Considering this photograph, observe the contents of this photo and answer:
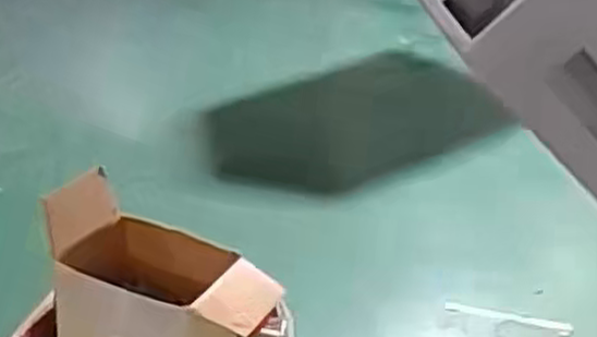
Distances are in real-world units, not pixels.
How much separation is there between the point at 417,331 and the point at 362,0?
1.331m

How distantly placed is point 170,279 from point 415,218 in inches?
42.13

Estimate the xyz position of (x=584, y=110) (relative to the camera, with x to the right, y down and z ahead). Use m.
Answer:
(0.289, -0.058, 0.836)

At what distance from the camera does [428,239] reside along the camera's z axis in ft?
5.702

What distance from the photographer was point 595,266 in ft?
5.309

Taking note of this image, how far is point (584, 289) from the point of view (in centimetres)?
159.9

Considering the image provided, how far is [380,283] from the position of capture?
170.9 cm

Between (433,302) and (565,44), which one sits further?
(433,302)

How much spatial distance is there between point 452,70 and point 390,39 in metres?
0.331

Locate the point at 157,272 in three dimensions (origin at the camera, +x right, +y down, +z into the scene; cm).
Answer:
(-13.1, 9.7, 78.7)

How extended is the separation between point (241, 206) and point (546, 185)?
66.2cm

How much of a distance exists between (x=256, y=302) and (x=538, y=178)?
4.002 feet

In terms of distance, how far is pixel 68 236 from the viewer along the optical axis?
735 mm

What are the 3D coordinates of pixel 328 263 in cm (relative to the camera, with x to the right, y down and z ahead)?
(6.4, 20.0, 175.8)

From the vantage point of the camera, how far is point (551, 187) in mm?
1755

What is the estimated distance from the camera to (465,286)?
1662mm

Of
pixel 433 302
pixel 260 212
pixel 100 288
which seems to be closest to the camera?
pixel 100 288

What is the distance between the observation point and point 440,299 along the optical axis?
165.1cm

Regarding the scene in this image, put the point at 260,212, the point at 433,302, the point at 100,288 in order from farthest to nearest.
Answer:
1. the point at 260,212
2. the point at 433,302
3. the point at 100,288

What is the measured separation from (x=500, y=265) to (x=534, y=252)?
7.5 cm

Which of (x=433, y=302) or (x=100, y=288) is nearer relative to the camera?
(x=100, y=288)

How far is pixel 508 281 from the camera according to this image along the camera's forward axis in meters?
1.642

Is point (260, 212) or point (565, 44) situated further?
point (260, 212)
